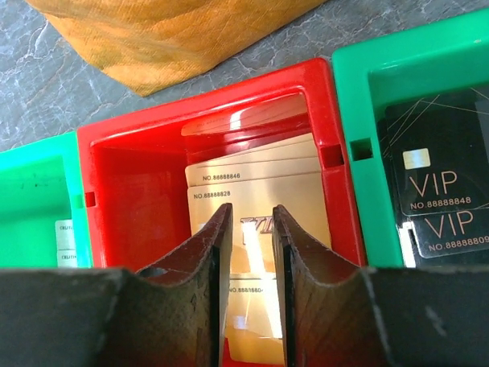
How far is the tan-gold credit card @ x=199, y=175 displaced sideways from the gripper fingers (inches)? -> 1.3 in to the left
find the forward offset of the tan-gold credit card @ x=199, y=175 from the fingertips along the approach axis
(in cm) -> 4.3 cm
